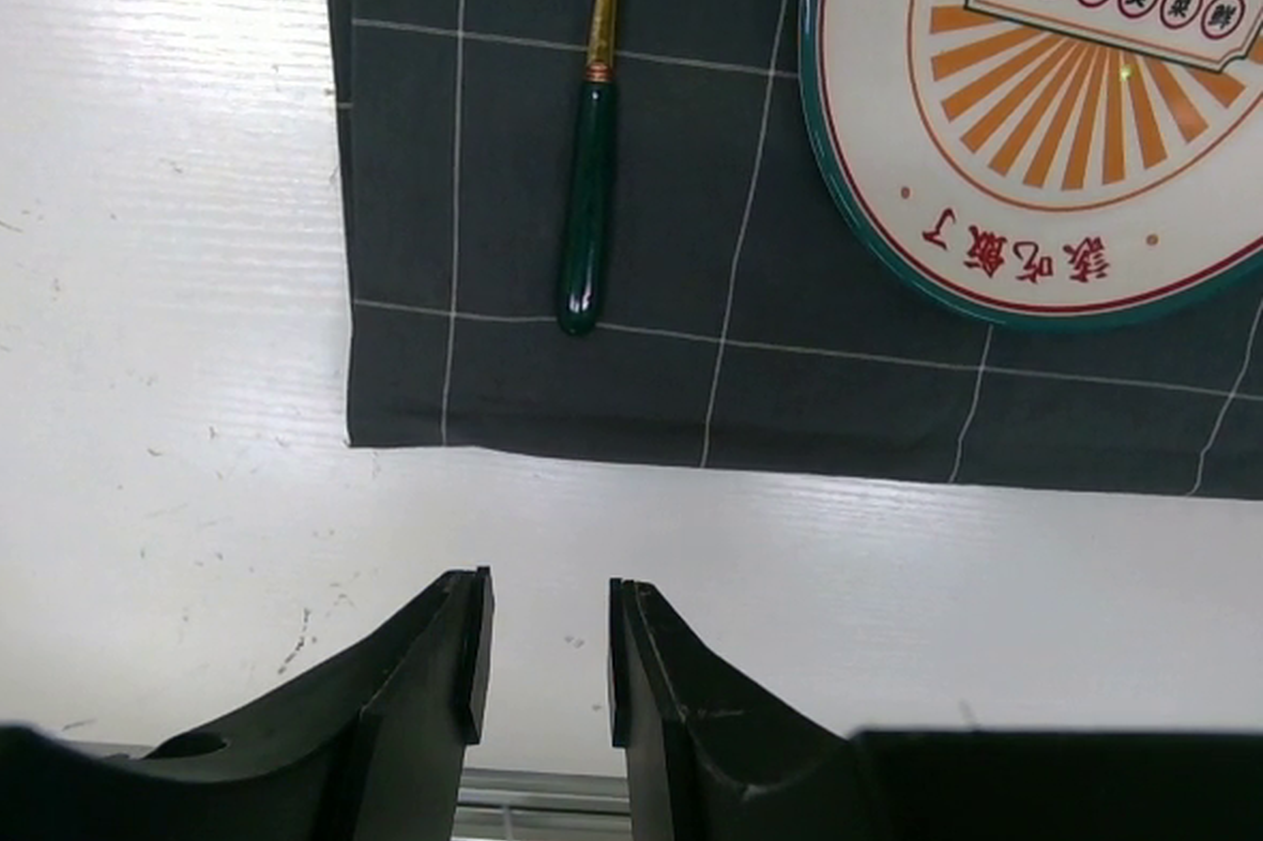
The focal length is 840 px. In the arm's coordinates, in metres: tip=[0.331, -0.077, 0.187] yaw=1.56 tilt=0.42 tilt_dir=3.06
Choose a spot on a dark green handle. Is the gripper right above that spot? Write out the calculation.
Dark green handle: pixel (594, 148)
Going straight down, the gripper lands at: (549, 335)
Gap right in the image ≈ 0.015 m
Gap up in the image ≈ 0.063 m
Image right, in the arm's axes = (cos(yaw), sin(yaw)) = (cos(1.56), sin(1.56)) = (0.011, 1.000)
Image up, in the arm's axes = (-sin(yaw), cos(yaw)) = (-1.000, 0.011)
Move = gap right × image right + gap up × image up = 0.015 × (0.011, 1.000) + 0.063 × (-1.000, 0.011) = (-0.063, 0.016) m
New position = tip + move = (0.331, -0.077) + (-0.063, 0.016) = (0.268, -0.061) m
Distance to move = √((-0.063)² + 0.016²) = 0.065 m
Lined up (within 0.02 m)? 0.065 ≥ 0.02, so no
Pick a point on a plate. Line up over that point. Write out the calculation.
Plate: pixel (1041, 144)
Going straight down, the gripper lands at: (549, 335)
Gap right in the image ≈ 0.160 m
Gap up in the image ≈ 0.066 m
Image right, in the arm's axes = (cos(yaw), sin(yaw)) = (cos(1.56), sin(1.56)) = (0.011, 1.000)
Image up, in the arm's axes = (-sin(yaw), cos(yaw)) = (-1.000, 0.011)
Move = gap right × image right + gap up × image up = 0.160 × (0.011, 1.000) + 0.066 × (-1.000, 0.011) = (-0.064, 0.161) m
New position = tip + move = (0.331, -0.077) + (-0.064, 0.161) = (0.267, 0.084) m
Distance to move = √((-0.064)² + 0.161²) = 0.173 m
Lined up to begin with (within 0.02 m)? 0.173 ≥ 0.02, so no
